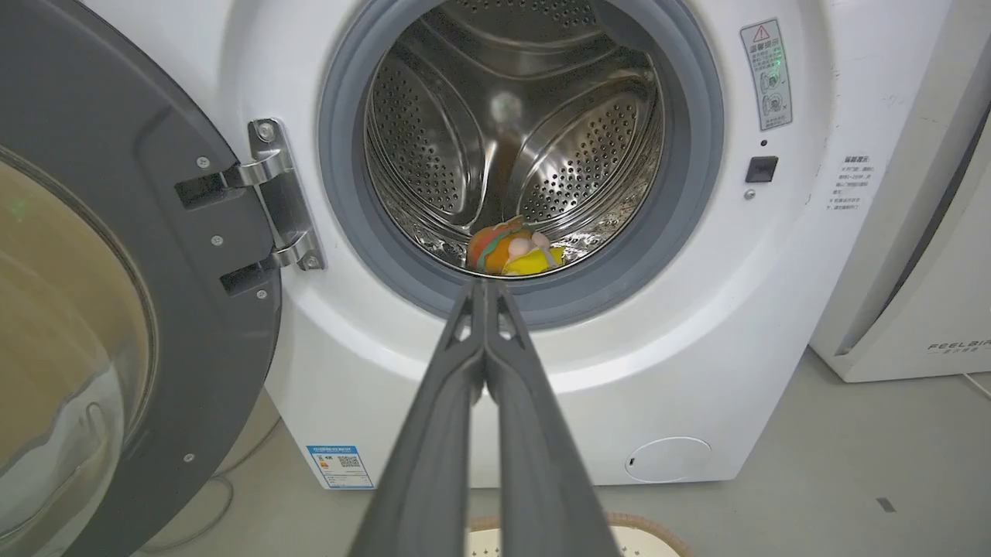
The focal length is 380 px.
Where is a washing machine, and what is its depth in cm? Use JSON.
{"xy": [269, 149], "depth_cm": 31.5}
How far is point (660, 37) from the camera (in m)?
0.268
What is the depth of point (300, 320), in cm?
39.1
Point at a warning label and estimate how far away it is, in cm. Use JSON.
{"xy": [762, 35], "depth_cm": 26.6}
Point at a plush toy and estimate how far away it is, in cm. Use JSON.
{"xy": [511, 252], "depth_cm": 55.8}
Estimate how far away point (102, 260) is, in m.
0.234
